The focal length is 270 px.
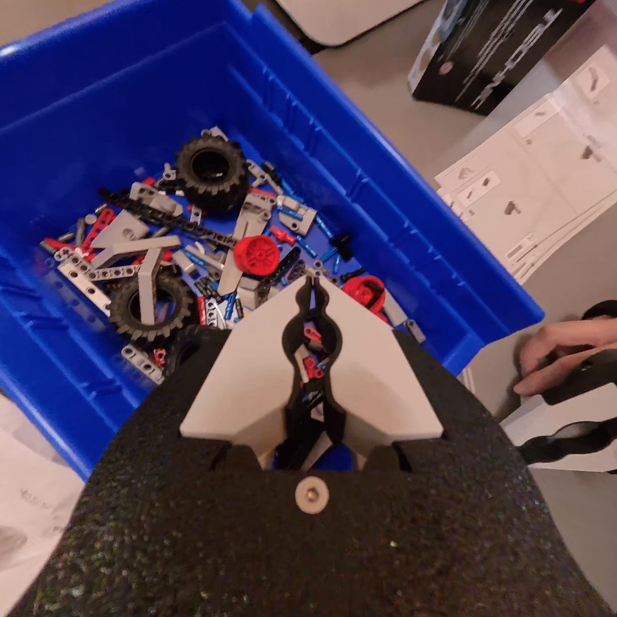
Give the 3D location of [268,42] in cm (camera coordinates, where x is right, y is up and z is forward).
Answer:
(-2.4, 16.2, 16.6)

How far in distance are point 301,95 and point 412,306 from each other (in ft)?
0.57

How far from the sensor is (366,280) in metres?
0.22

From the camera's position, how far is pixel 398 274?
0.22 m

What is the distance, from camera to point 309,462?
0.652 feet

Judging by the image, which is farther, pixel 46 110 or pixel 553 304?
pixel 553 304

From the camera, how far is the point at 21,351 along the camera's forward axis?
0.12 meters

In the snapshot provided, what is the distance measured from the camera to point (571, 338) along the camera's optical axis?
21.7cm

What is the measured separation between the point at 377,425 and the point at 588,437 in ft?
0.83

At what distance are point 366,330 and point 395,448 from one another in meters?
0.04

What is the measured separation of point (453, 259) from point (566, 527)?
0.27 meters

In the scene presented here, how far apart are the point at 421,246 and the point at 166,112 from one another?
0.21 meters

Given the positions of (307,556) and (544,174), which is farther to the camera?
(544,174)

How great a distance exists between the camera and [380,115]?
0.28 metres

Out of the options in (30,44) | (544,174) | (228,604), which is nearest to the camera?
(228,604)

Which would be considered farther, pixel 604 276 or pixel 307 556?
pixel 604 276

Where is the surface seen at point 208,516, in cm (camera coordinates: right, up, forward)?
(-1.7, -3.6, 4.8)

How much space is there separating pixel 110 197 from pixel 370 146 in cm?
18.9

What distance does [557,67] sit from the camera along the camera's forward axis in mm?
334

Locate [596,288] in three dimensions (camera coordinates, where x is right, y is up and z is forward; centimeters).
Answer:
(31.0, 2.2, 28.6)

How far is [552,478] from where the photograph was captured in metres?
0.24

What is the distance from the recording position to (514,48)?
0.24m

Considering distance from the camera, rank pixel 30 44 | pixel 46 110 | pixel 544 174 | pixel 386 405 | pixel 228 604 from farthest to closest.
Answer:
pixel 544 174, pixel 46 110, pixel 30 44, pixel 386 405, pixel 228 604
